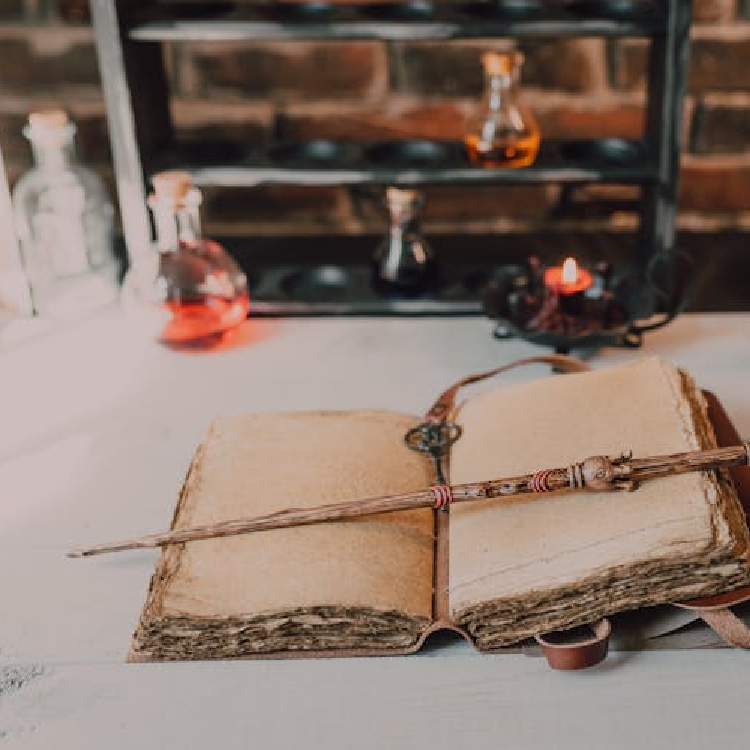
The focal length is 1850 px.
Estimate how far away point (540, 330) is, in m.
1.20
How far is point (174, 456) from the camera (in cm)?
110.1
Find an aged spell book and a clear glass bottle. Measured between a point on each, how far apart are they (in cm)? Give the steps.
Aged spell book: at (473, 539), depth ≈ 95.3 cm
Clear glass bottle: at (63, 224), depth ≈ 136.0 cm
Gap across the image ≈ 36.2 cm
Depth gap = 136.0 − 95.3 = 40.7 cm
Total distance = √(gap across the image² + depth gap²) = √(36.2² + 40.7²) = 54.5 cm
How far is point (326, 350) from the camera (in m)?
1.26
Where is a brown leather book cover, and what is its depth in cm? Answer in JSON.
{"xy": [663, 627], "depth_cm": 93.0}
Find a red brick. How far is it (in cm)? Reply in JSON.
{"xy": [738, 59], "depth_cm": 151.8}
